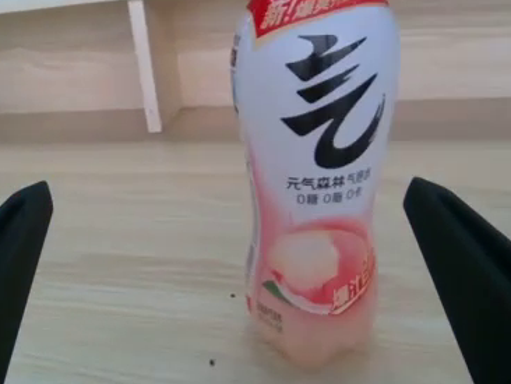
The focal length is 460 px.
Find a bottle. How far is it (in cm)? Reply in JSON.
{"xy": [316, 41], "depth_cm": 15.6}
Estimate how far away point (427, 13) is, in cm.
49.5
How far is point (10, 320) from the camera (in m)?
0.091
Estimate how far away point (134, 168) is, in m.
0.477
